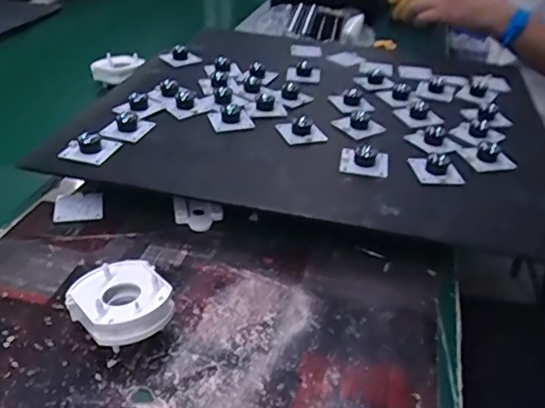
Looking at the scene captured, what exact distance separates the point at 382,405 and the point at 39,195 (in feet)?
1.248

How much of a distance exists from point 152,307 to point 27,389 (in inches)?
3.61

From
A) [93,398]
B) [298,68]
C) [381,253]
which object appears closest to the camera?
[93,398]

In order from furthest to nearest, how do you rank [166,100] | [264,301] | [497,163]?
[166,100], [497,163], [264,301]

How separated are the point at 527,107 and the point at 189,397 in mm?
590

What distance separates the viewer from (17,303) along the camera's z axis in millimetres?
410

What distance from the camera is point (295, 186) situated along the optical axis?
1.611 ft

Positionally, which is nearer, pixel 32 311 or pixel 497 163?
pixel 32 311

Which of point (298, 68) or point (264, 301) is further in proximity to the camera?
point (298, 68)

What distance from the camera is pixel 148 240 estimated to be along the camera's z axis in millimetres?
489

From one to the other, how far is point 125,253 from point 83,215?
66mm

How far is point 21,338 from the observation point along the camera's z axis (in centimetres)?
38.4

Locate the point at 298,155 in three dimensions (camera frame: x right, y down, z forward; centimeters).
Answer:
(2.5, -4.8, 54.3)

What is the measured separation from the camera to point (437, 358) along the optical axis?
1.270 ft

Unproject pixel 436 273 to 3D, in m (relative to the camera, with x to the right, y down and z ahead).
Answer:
(0.137, 0.058, 0.459)

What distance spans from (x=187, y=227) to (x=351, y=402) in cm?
22.3

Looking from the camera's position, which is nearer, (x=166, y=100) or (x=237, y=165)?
(x=237, y=165)

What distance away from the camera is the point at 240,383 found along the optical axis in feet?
1.183

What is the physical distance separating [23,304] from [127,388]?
0.116m

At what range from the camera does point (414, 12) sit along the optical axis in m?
0.891

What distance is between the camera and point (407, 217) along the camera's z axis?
0.468 metres

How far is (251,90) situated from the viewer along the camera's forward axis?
658 mm

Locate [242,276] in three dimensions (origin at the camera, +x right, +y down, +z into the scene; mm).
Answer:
(-25, 59, 450)
